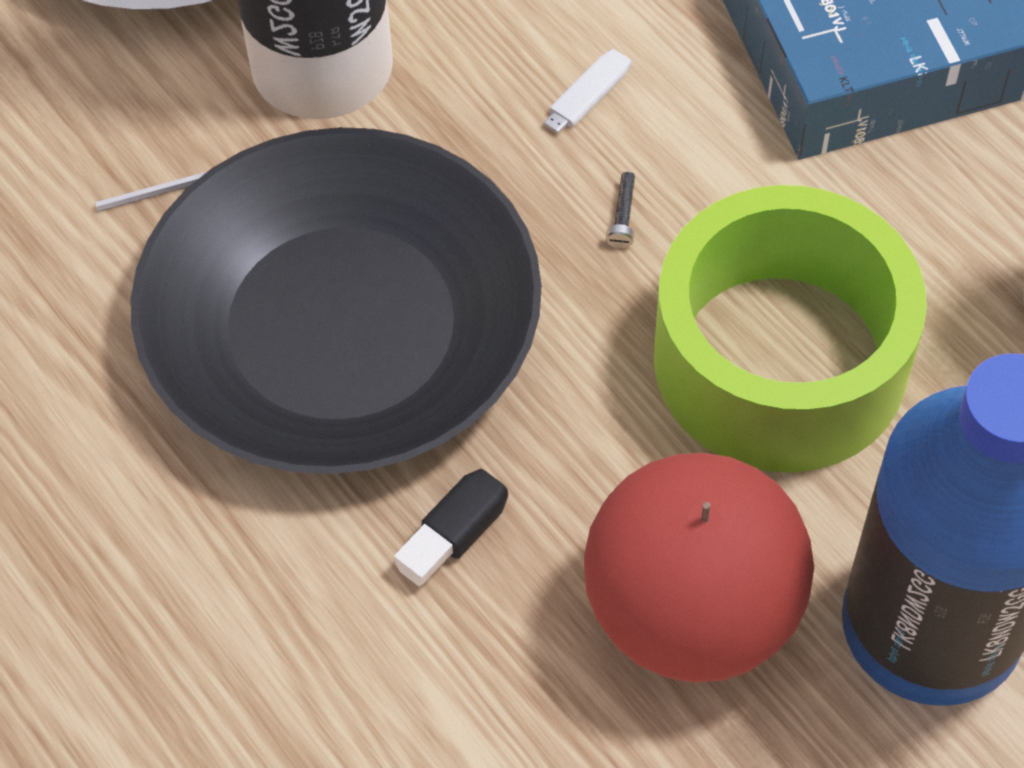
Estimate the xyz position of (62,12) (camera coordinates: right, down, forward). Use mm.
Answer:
(-194, -160, 913)

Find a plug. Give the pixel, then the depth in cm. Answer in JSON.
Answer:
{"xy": [587, 91], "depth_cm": 87.9}

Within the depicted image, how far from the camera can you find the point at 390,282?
0.835 m

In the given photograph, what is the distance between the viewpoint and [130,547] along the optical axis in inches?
30.82

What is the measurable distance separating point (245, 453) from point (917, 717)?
258 mm

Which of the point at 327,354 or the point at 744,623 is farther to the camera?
the point at 327,354

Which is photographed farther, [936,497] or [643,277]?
[643,277]

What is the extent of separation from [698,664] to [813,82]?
256 millimetres

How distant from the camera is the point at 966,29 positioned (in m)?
0.851

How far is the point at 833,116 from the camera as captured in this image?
84.6cm

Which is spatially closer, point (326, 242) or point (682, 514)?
point (682, 514)

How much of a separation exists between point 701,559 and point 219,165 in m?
0.270

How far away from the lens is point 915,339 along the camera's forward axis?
766mm

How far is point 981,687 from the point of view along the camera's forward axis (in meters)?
0.737

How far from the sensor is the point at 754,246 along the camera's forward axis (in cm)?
81.6

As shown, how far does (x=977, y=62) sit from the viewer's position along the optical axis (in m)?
0.846

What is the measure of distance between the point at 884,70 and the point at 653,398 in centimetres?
16.3

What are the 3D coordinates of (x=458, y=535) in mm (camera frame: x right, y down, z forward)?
(-19, 55, 768)
